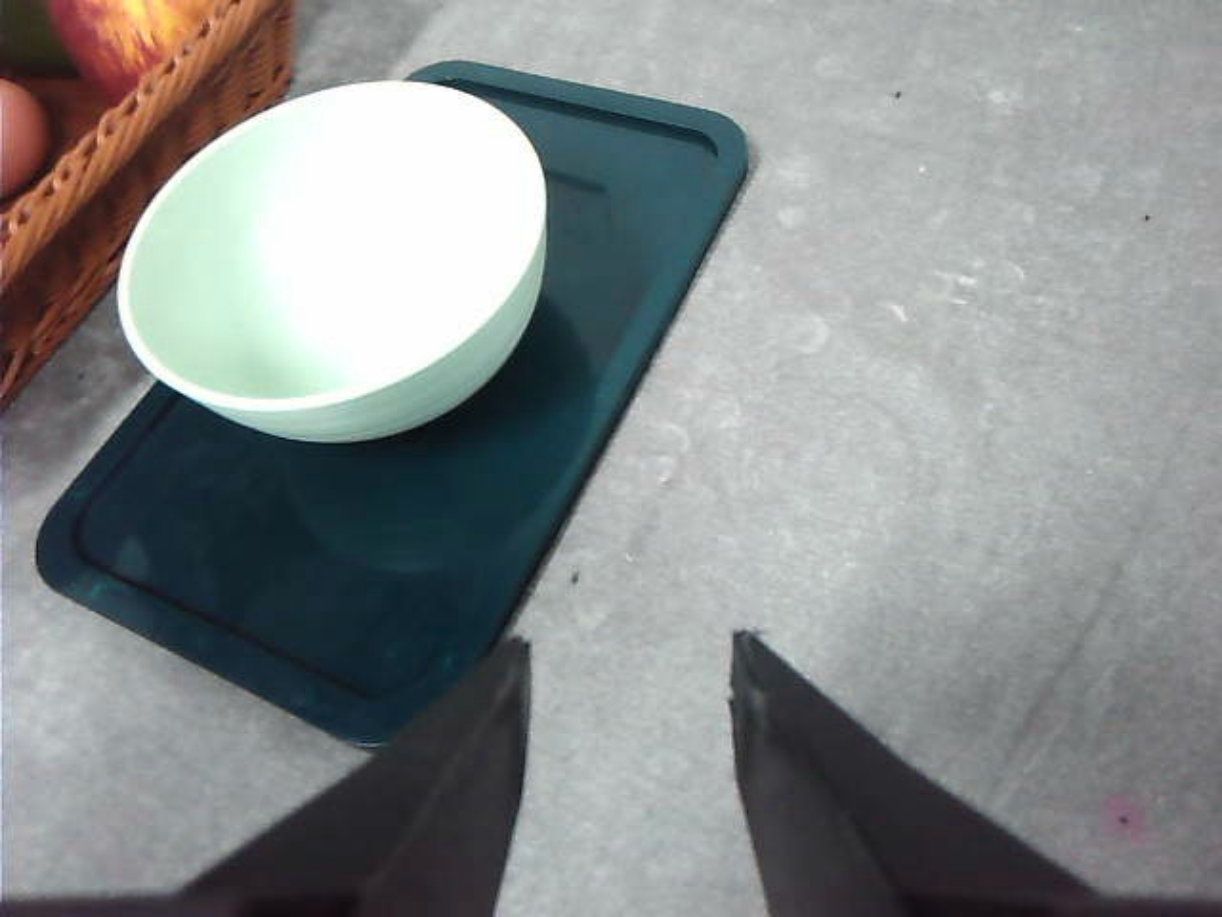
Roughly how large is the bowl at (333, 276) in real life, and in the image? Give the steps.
Actual span ≈ 12.9 cm
Edges: (123, 261), (543, 261)
Apparent span = 543 - 123 = 420 px
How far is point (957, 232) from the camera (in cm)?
31.5
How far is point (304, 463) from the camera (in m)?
0.296
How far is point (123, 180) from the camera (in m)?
0.326
